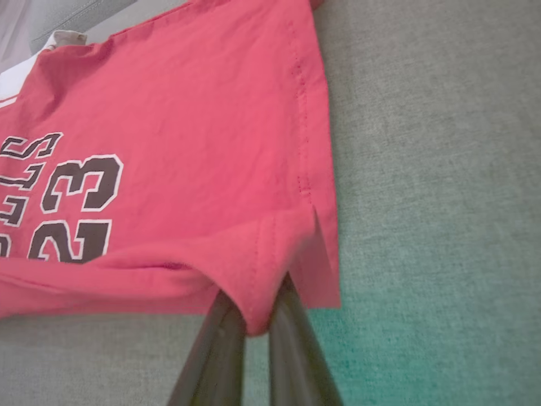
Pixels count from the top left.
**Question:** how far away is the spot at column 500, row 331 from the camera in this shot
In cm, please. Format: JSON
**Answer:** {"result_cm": 10.7}

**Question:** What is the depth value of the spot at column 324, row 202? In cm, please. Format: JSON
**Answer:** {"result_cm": 13.6}

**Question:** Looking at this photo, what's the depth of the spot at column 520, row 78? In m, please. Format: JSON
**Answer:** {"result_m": 0.135}

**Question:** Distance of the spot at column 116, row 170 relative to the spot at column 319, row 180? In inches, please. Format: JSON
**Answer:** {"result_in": 5.4}

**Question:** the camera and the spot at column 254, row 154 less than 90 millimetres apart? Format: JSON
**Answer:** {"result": false}

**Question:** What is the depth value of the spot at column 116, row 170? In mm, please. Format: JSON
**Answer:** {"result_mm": 185}

